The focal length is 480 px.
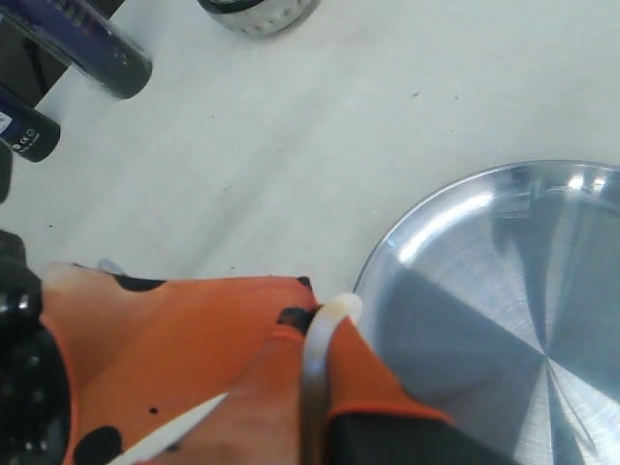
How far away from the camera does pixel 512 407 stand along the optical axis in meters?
0.301

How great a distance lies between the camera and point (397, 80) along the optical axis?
1.439ft

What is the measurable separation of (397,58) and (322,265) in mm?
208

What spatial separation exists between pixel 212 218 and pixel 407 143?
200 millimetres

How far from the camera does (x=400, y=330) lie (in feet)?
1.132

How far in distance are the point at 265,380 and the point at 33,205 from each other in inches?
24.61

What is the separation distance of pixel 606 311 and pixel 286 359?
0.285 m

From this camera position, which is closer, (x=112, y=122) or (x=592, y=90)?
(x=592, y=90)

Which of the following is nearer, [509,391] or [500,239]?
[509,391]

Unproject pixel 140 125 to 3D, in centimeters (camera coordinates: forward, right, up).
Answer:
(57.6, -20.1, 10.6)

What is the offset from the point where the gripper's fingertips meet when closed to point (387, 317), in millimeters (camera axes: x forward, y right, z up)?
(230, 57, -42)

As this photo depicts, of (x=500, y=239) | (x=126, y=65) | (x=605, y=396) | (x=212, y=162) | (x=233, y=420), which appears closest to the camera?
(x=233, y=420)

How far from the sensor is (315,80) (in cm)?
48.2

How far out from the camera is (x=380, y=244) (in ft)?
1.203

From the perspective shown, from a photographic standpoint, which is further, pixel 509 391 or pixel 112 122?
pixel 112 122

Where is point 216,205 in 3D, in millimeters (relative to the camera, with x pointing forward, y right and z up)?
(474, -91, 7)

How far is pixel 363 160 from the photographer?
42.1cm

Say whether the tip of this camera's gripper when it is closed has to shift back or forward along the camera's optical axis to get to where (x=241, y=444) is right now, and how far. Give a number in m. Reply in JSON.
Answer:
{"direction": "back", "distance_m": 0.056}

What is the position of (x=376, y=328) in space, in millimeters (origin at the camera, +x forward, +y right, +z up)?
(349, 50, -84)

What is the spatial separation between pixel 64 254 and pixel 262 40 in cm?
33.0

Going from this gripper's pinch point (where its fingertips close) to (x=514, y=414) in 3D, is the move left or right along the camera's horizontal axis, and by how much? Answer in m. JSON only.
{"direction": "right", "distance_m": 0.126}

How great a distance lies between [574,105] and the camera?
35.9cm

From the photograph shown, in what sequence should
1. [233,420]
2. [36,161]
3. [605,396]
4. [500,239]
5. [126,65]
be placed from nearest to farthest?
[233,420] < [605,396] < [500,239] < [126,65] < [36,161]

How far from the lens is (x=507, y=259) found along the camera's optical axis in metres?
0.335

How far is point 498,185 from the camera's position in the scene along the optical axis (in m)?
0.352

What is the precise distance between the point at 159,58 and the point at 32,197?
9.44 inches

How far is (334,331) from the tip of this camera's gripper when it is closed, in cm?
2.2
